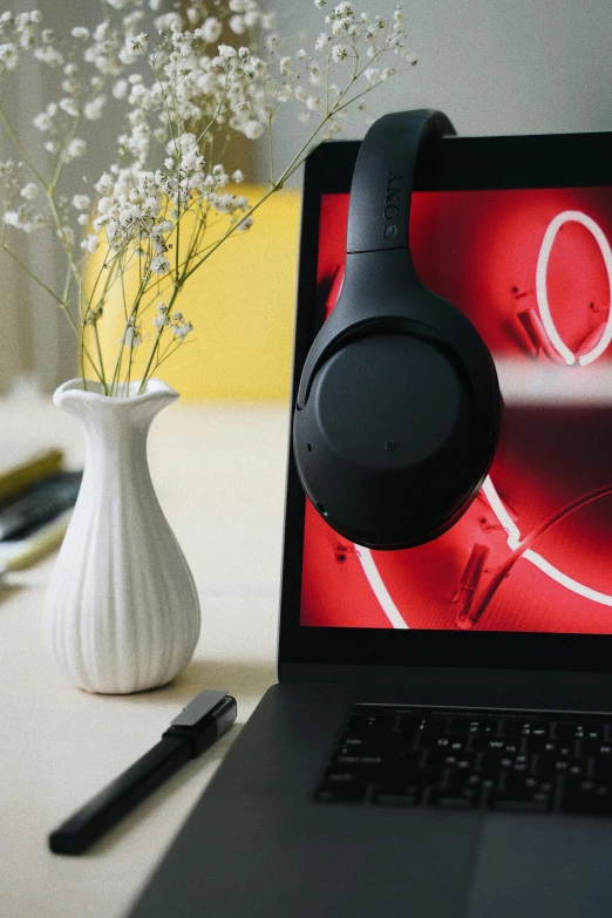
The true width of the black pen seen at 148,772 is 0.5 inches.
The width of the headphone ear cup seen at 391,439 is 3.3 inches.
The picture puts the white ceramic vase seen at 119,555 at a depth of 29.6 inches.
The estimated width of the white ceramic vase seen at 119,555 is 2.3 inches.
